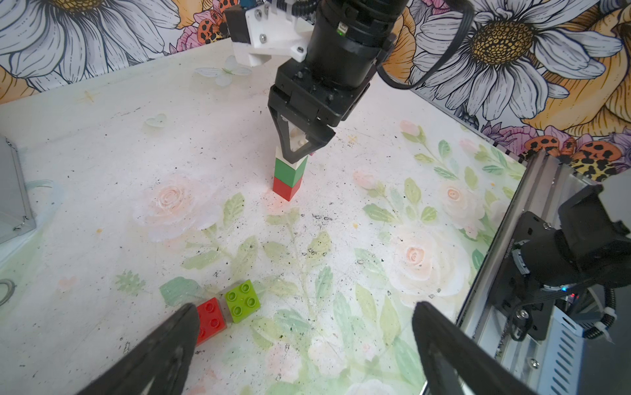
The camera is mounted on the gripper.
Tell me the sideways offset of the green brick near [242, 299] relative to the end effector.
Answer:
left 74 millimeters
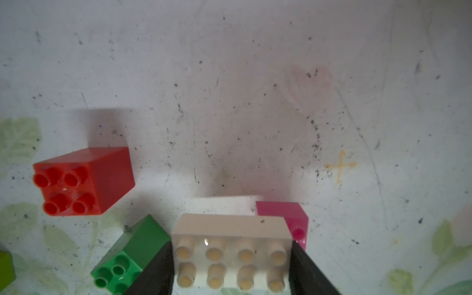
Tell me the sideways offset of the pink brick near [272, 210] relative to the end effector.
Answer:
right 31 millimeters
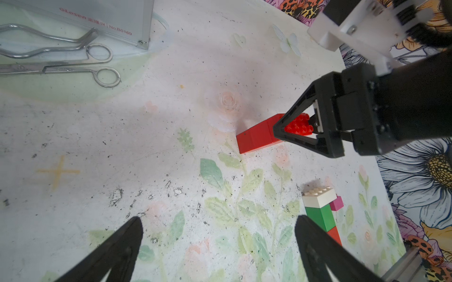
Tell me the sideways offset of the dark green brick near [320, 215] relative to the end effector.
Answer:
right 184 millimeters
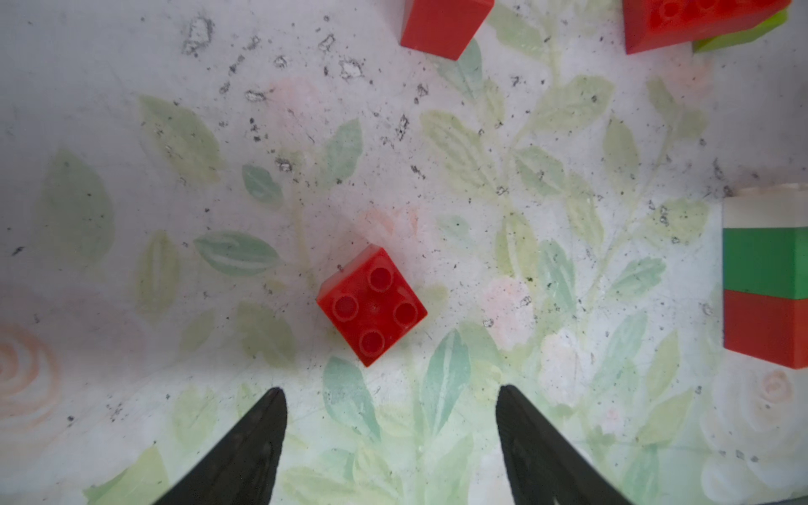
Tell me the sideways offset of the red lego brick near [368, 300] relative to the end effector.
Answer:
left 10 millimeters
